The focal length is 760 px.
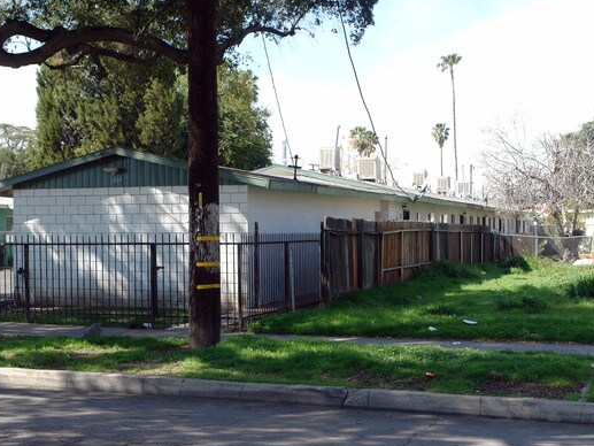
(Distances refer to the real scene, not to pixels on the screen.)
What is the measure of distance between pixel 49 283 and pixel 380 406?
12884mm

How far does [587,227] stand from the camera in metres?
53.1

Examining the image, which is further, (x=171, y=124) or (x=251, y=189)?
(x=171, y=124)

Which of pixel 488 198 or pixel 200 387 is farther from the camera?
pixel 488 198

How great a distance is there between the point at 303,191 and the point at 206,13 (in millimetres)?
8103

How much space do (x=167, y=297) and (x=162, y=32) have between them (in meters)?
6.31

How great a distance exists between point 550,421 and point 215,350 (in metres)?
5.05

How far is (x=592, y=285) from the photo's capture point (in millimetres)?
17552

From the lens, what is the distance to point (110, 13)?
17147 mm

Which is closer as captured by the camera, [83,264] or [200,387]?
[200,387]

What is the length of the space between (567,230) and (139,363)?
29119mm

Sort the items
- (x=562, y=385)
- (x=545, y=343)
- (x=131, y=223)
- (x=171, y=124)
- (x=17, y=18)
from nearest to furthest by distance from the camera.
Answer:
(x=562, y=385) < (x=545, y=343) < (x=17, y=18) < (x=131, y=223) < (x=171, y=124)

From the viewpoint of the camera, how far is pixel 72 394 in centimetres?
986

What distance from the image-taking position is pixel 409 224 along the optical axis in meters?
23.8

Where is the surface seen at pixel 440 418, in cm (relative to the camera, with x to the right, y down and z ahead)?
(160, 218, 848)

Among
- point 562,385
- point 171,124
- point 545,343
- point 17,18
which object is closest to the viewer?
point 562,385

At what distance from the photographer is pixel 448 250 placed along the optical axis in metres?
28.7

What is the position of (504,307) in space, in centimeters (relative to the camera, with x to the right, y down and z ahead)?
(435, 177, 1597)

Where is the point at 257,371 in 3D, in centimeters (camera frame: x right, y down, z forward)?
(-53, 202, 1032)

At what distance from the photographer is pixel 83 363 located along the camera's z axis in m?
11.0

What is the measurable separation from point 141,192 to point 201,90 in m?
7.46

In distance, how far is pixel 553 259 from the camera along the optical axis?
113ft

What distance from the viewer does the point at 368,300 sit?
58.5ft
